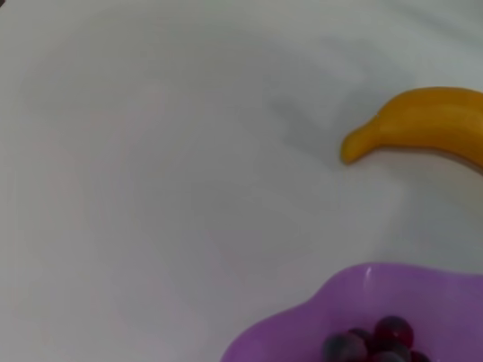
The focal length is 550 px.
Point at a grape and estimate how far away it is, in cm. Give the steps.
Pixel: (392, 327)
Opposite edges: (376, 324), (413, 335)
Apparent span = sqrt((413 - 376)^2 + (335 - 324)^2) = 39 px
Real span: about 1.7 cm
Depth = focal length * real span / apparent span = 550 * 1.7 / 39 = 24.0 cm
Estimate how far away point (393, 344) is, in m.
0.241
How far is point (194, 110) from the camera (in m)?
0.368
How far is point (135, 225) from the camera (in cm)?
32.5
